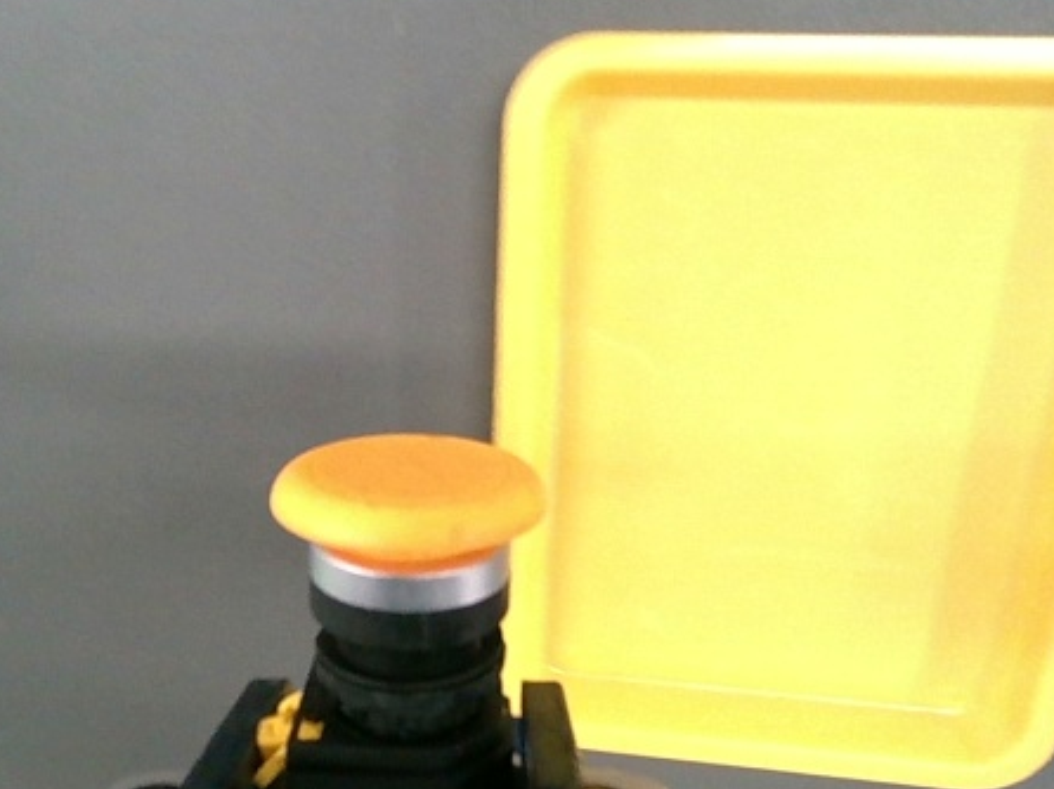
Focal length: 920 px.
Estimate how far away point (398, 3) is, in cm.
39.4
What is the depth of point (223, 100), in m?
0.419
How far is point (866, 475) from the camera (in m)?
0.420
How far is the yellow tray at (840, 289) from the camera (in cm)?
41.9
